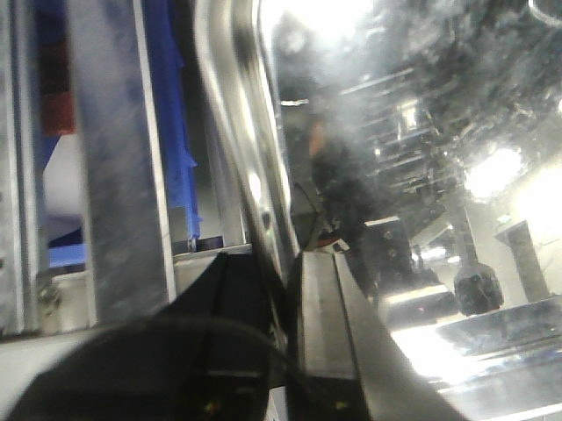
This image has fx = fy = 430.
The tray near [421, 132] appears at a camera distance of twenty-three centimetres.
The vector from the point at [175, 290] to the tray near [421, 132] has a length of fifteen centimetres.
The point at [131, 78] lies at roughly twenty-two centimetres from the camera.
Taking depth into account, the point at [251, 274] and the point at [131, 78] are fifteen centimetres apart.
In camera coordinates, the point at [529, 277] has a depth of twenty-six centimetres.
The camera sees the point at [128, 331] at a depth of seven centimetres.
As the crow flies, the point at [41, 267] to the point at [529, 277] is twenty-eight centimetres.
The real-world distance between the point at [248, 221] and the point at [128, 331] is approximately five centimetres.
